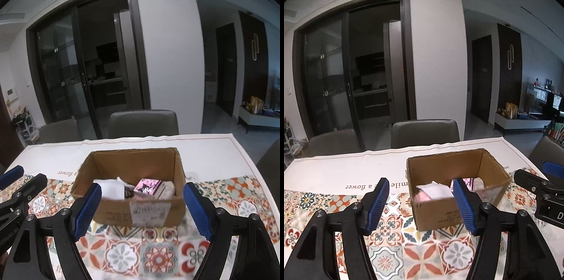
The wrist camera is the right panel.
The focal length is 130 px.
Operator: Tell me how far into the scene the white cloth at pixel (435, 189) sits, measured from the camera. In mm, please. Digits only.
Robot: 296
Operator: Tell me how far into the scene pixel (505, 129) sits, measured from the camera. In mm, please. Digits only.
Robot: 2186
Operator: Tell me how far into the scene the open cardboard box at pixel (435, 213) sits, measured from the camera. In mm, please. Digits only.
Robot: 245
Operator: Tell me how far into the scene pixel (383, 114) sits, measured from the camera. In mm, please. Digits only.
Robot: 3250
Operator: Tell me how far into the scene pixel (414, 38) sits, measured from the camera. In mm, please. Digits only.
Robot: 1054
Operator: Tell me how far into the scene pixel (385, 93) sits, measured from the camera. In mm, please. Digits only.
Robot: 3041
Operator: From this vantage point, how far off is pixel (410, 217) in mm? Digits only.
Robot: 337
